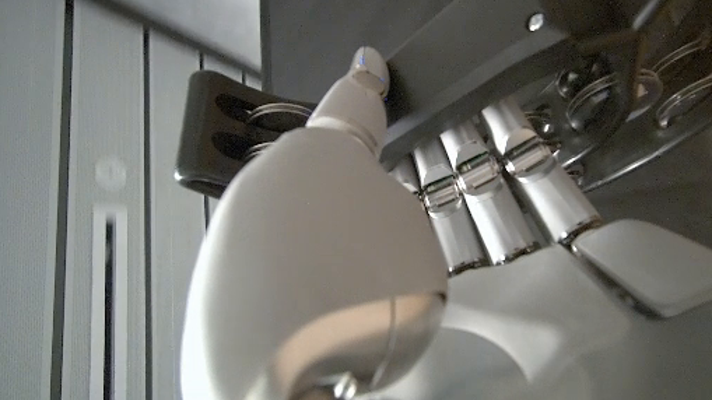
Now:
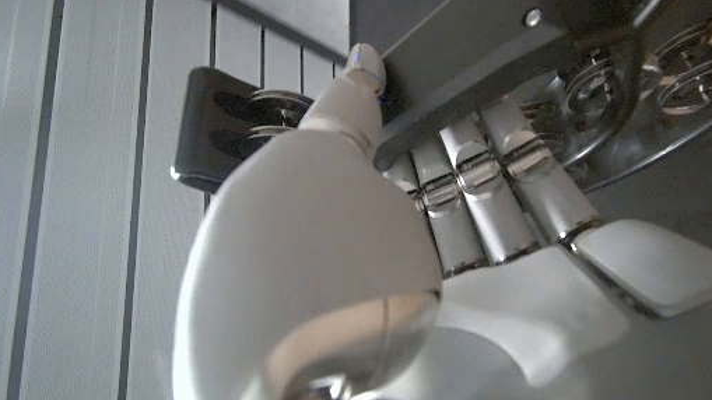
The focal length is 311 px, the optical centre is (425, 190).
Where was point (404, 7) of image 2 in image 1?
[329, 25]
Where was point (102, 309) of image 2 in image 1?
out of view
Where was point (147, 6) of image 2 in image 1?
out of view
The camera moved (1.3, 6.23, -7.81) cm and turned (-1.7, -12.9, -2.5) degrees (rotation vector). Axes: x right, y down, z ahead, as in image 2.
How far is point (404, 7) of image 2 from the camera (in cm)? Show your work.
In image 1: (329, 25)
Lens distortion: small, but non-square pixels can throw off triangulation
Depth by eye ≈ 79.9 cm
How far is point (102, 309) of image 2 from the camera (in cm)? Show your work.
In image 1: out of view, so can't triangulate
Depth by eye ≈ 77.9 cm
